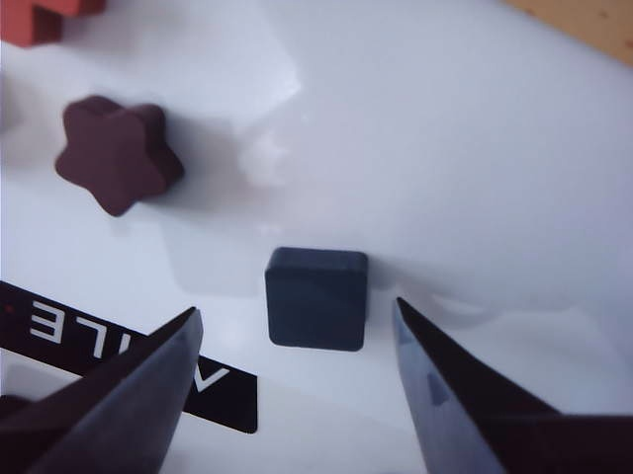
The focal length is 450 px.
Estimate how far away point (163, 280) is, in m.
0.154
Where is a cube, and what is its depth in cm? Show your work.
Position in the image: (316, 297)
Opposite edges: (266, 296), (367, 302)
Size in pixels = sqrt((367 - 266)^2 + (302 - 296)^2) = 101 px
Actual size ≈ 3.1 cm
Distance = focal length * actual size / size in pixels = 450 * 3.1 / 101 = 13.8 cm
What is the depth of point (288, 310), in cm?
13.7
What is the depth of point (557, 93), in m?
0.120
